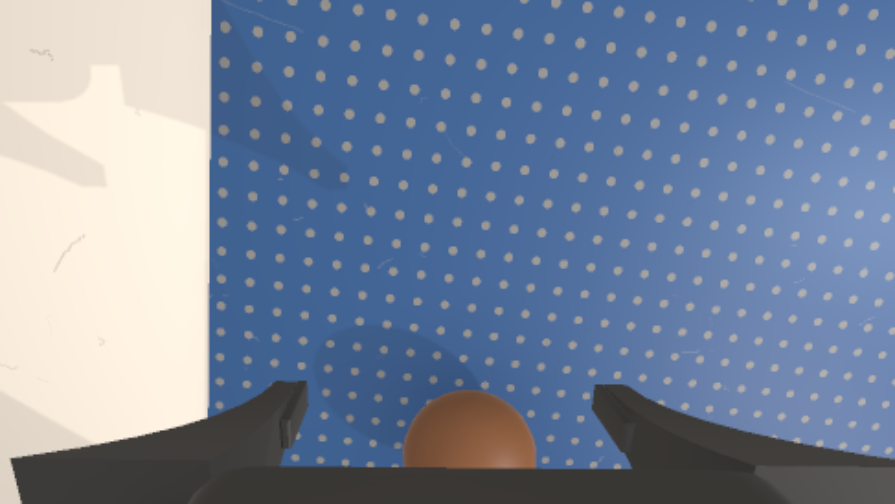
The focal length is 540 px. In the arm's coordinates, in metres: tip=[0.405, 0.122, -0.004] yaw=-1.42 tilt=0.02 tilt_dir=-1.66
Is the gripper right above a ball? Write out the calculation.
Ball: at (469, 435)
Going straight down, the gripper lands at: (433, 308)
Gap right in the picture ≈ 0.010 m
Gap up in the picture ≈ -0.029 m
Picture right, in the arm's axes = (cos(yaw), sin(yaw)) = (cos(-1.42), sin(-1.42)) = (0.150, -0.989)
Picture up, in the arm's axes = (-sin(yaw), cos(yaw)) = (0.989, 0.150)
Move = gap right × picture right + gap up × picture up = 0.010 × (0.150, -0.989) + (-0.029) × (0.989, 0.150) = (-0.027, -0.014) m
Goal = tip + move = (0.405, 0.122) + (-0.027, -0.014) = (0.378, 0.108) m
Length of the move = √((-0.027)² + (-0.014)²) = 0.030 m
Lined up (within 0.02 m)? 0.030 ≥ 0.02, so no
